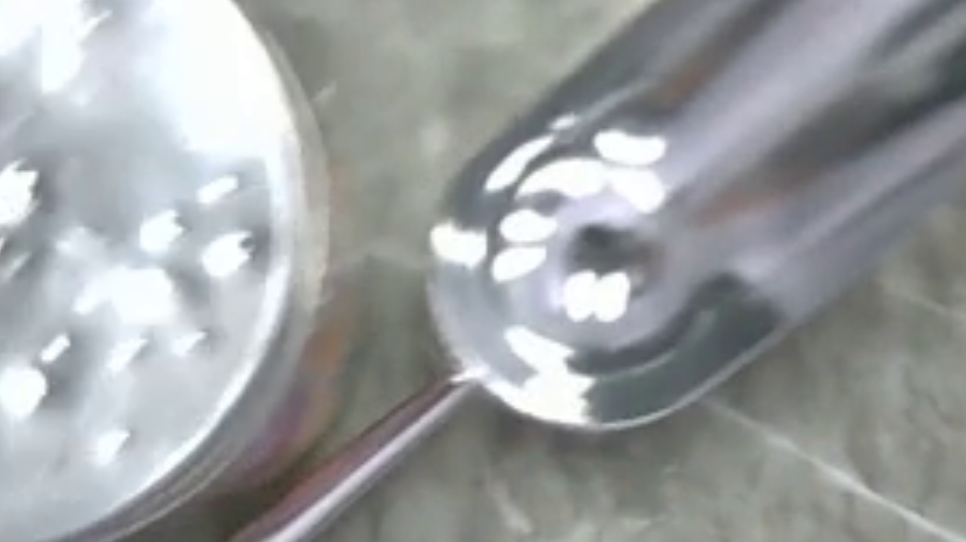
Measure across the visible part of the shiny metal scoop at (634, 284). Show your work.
Actual size ≈ 5.9 cm
Edge pixels: (509, 130), (714, 382)
Size in the image = √((714 − 509)² + (382 − 130)²) = 325 px
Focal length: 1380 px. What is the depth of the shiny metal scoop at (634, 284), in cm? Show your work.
Distance = focal length × actual size ÷ size in the image = 1380 × 5.9 ÷ 325 = 25.1 cm
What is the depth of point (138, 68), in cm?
17.2
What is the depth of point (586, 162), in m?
0.24
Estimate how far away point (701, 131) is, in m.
0.23
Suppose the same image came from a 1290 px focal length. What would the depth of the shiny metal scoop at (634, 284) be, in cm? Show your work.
Distance = focal length × actual size ÷ size in the image = 1290 × 5.9 ÷ 325 = 23.4 cm
